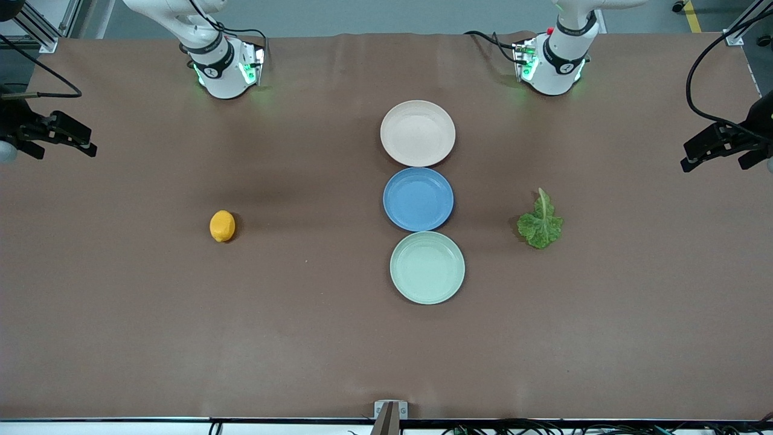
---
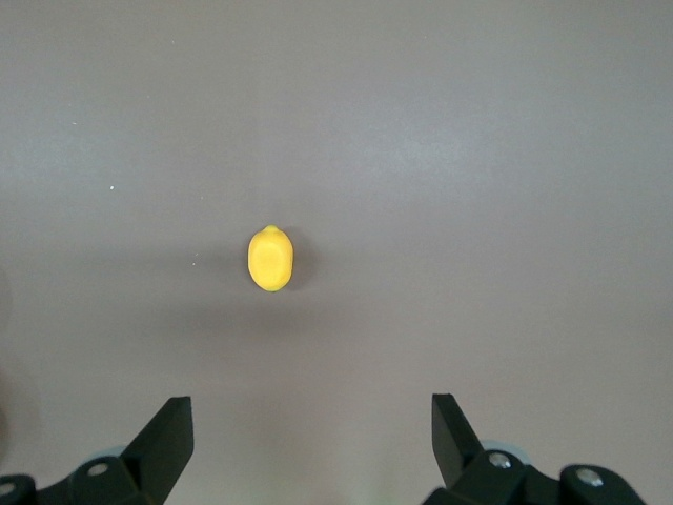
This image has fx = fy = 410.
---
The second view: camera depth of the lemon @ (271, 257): 54.0 cm.
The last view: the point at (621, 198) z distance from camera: 57.3 cm.
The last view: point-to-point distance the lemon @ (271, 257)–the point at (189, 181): 17.2 cm.
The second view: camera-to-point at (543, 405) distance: 62.2 cm.
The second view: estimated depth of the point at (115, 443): 64.8 cm.
